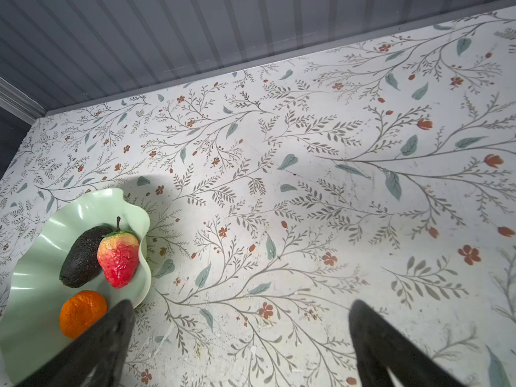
Operator: From where this photo was taken, how far away is the pale green fruit bowl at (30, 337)? Round it.
Robot: 28 cm.
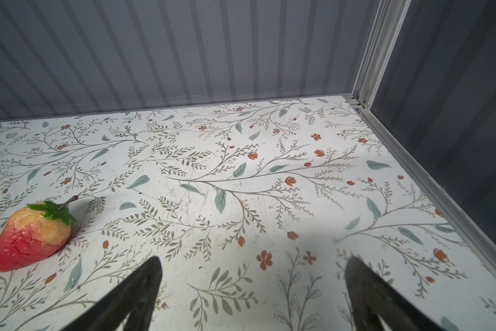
Operator: From where this photo was taken, how far away is the strawberry? Round it.
Robot: 18 cm.
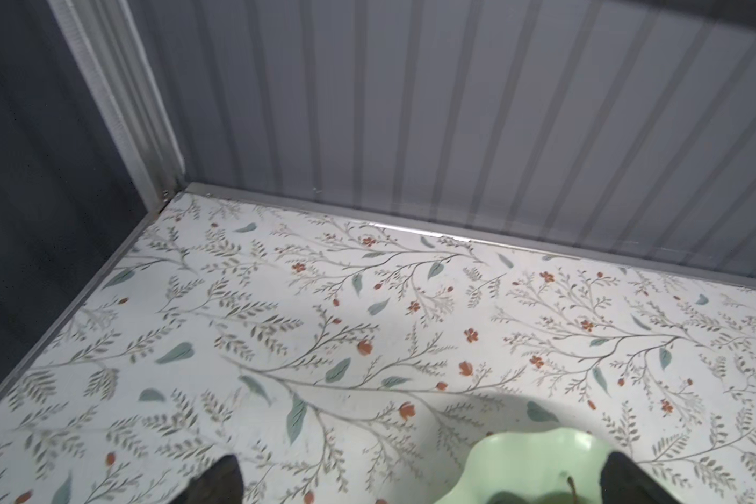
Operator: From where this photo was taken, how far away is the pale green fruit bowl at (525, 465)? Round it.
Robot: 27 cm.
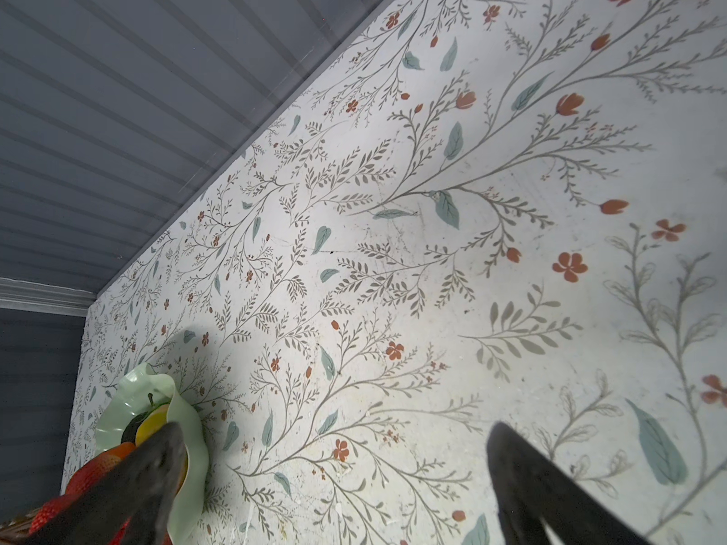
Operator: From where this photo was taken, how far away is the pale green fruit bowl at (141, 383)? Round it.
Robot: 37 cm.
